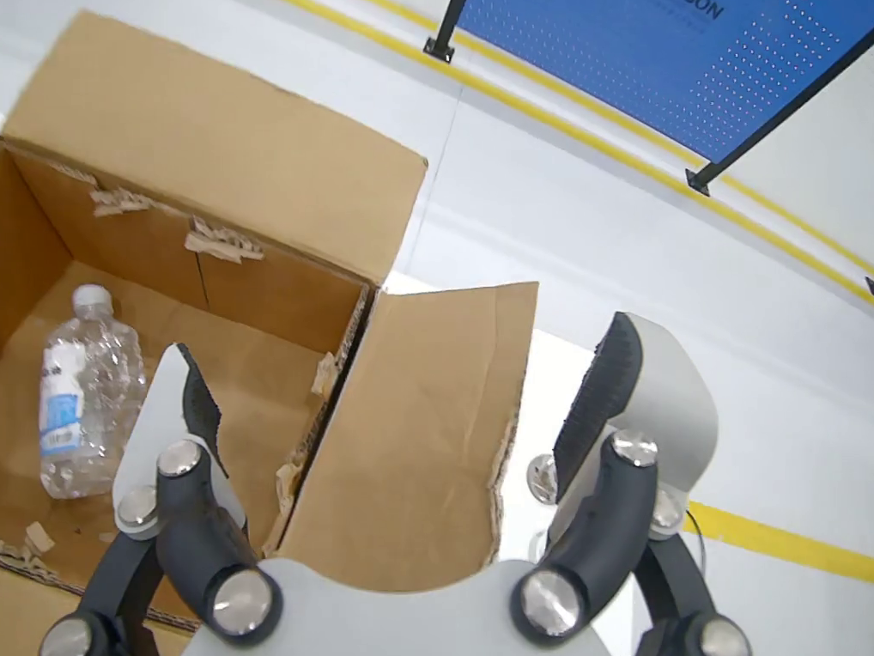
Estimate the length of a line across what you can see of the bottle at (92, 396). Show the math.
True size ≈ 17.8 cm
Endpoints: (87, 495), (98, 285)
Size in the image = √((98 − 87)² + (495 − 285)²) = 210 px
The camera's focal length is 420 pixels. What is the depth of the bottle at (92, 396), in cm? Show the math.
Distance = focal length × true size ÷ size in the image = 420 × 17.8 ÷ 210 = 35.6 cm
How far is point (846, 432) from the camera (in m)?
1.627
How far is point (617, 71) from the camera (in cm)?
183.2
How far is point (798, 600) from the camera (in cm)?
116.9
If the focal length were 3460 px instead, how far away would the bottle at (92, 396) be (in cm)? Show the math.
Distance = focal length × true size ÷ size in the image = 3460 × 17.8 ÷ 210 = 293.3 cm
